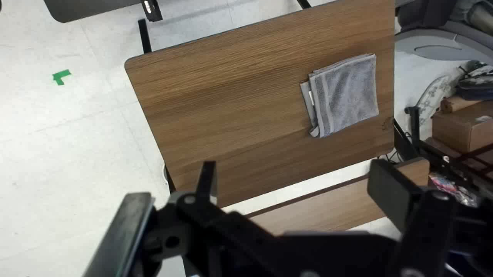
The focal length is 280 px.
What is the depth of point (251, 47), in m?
0.65
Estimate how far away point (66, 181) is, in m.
1.40
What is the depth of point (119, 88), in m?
1.26
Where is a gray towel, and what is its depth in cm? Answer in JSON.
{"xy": [339, 89], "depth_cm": 74.4}
